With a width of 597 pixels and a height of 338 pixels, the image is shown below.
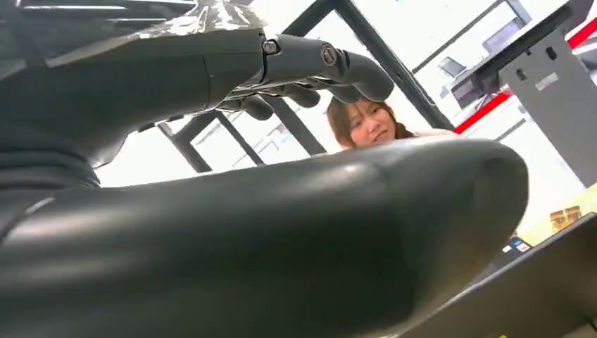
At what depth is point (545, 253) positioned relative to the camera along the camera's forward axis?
303mm

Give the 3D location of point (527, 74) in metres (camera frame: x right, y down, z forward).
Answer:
(0.814, -0.349, 1.084)

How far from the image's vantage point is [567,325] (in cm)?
38.8

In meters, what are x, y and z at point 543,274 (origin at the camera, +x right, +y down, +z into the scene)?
(0.259, 0.112, 0.322)

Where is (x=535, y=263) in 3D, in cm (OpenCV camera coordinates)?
(24.2, 9.7, 31.1)

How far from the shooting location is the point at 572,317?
0.378m

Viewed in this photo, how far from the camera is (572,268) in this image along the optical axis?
0.321 metres

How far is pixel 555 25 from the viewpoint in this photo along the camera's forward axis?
1032 mm

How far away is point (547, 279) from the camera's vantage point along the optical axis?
1.077 ft

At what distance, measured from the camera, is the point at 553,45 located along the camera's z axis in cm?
104.1

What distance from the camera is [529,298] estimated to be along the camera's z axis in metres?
0.345

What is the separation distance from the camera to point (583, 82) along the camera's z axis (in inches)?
41.11
